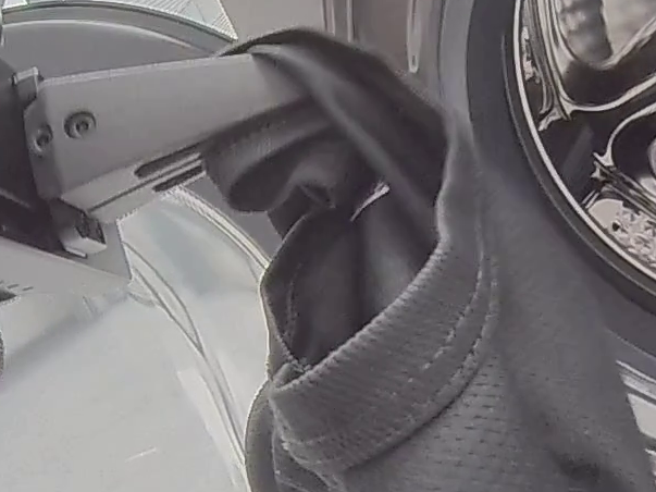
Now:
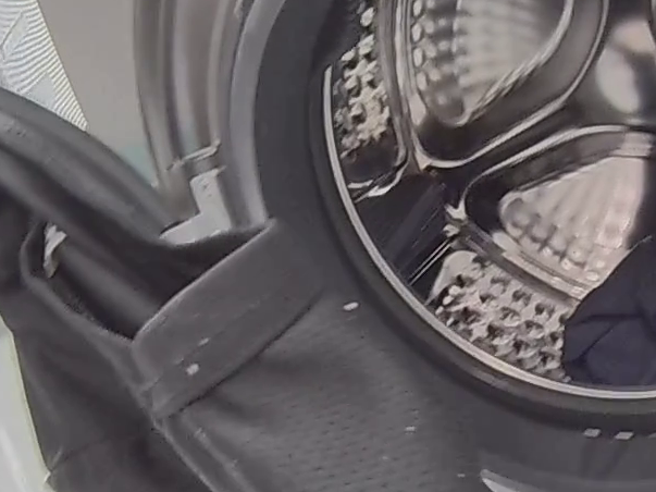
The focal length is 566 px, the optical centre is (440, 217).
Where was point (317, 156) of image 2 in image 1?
[508, 87]
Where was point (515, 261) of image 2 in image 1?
out of view
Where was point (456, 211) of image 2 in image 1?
[603, 158]
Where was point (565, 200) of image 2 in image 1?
out of view
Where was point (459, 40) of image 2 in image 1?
out of view
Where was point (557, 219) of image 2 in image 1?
out of view
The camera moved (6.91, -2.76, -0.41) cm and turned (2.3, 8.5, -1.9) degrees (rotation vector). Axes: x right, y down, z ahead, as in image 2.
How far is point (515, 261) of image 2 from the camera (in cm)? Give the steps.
In image 1: out of view, so can't triangulate
Depth ≈ 59.2 cm
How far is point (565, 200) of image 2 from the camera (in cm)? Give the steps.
In image 1: out of view, so can't triangulate
Depth ≈ 54.3 cm
